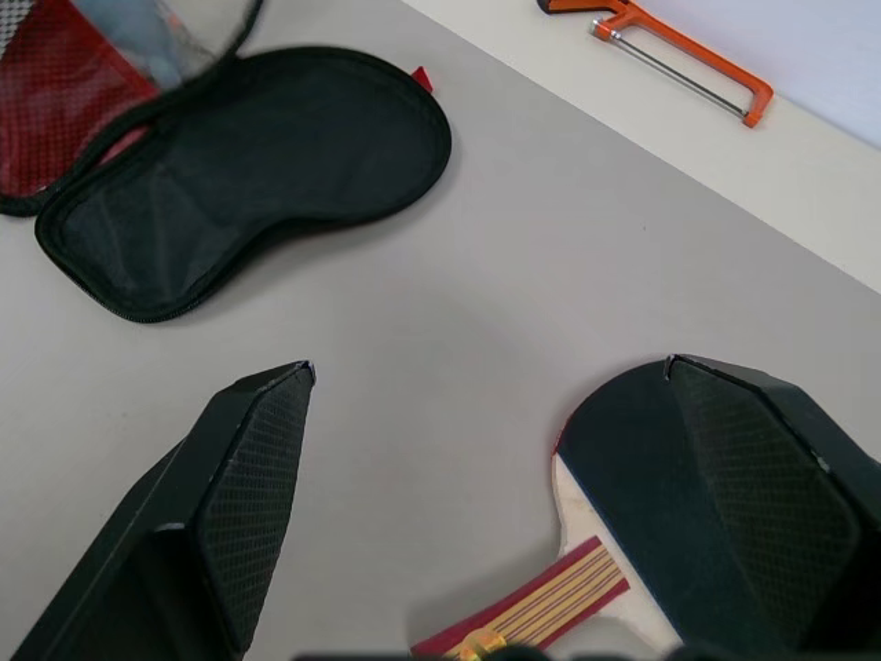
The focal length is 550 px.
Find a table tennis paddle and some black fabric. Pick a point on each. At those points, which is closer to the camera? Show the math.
Table tennis paddle: pixel (592, 581), depth: about 22.4 cm
Black fabric: pixel (307, 141), depth: about 36.6 cm
Comparison: 22.4 < 36.6
Answer: table tennis paddle
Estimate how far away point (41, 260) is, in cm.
29.3
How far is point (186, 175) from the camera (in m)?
0.329
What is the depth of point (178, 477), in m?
0.066
